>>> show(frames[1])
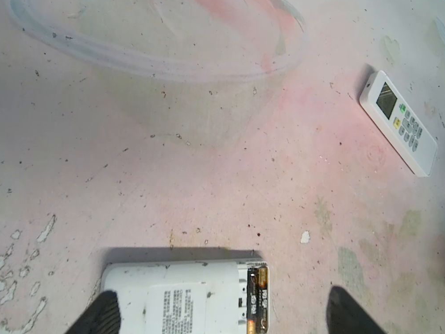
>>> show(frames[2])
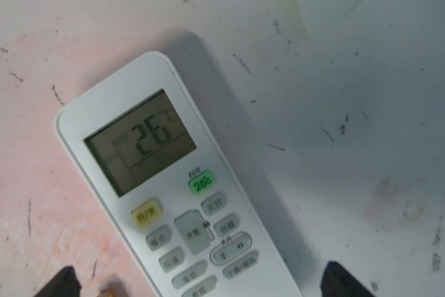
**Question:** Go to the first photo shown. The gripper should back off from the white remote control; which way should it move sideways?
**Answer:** Left

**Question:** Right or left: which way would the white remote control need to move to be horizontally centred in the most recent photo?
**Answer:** Right

